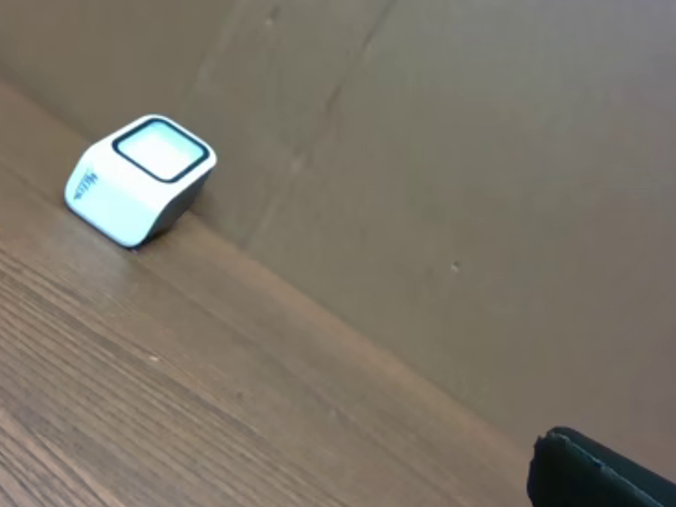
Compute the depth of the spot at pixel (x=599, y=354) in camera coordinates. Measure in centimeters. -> 62.8
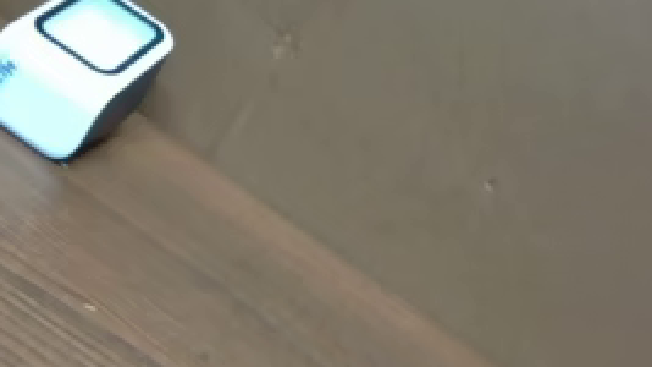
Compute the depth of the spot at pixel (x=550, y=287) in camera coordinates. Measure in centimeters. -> 64.7
